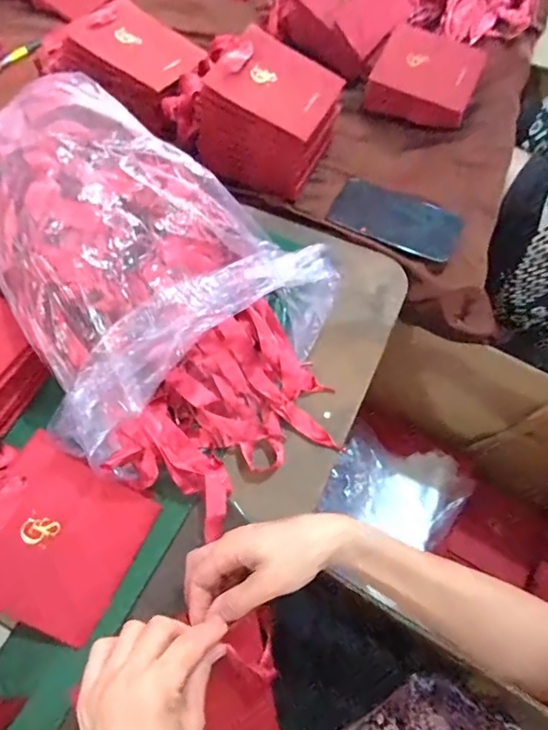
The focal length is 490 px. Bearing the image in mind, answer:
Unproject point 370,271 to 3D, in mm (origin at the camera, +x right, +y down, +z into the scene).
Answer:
(113, -109, 589)

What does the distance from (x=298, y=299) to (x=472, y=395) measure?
1.190 feet

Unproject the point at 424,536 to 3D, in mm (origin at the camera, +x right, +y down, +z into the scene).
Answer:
(241, 278, 784)

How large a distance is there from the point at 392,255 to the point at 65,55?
1.576 ft

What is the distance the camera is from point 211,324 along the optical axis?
1.446 ft

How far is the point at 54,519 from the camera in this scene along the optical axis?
0.442 meters

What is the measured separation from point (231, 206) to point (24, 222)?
0.630 ft

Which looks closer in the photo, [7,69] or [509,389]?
[509,389]

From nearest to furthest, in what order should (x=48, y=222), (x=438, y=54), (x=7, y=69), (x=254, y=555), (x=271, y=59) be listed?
(x=254, y=555) → (x=48, y=222) → (x=271, y=59) → (x=438, y=54) → (x=7, y=69)

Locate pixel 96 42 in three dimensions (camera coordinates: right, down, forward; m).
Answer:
(-0.218, -0.391, 0.611)

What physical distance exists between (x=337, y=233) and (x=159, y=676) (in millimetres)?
509

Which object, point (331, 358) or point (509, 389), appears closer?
point (331, 358)

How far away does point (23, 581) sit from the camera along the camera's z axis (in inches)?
16.38

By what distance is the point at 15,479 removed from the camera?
17.43 inches

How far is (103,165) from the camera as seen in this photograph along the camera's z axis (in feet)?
1.480

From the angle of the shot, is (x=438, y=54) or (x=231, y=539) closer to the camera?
(x=231, y=539)

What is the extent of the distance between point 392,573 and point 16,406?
0.403 metres

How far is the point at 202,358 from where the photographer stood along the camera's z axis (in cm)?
47.8

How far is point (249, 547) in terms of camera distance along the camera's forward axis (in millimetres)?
371

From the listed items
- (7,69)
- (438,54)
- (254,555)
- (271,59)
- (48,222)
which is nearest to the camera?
(254,555)

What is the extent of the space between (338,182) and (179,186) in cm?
26.3

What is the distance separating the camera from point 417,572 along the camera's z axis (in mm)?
383

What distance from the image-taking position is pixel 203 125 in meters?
0.614
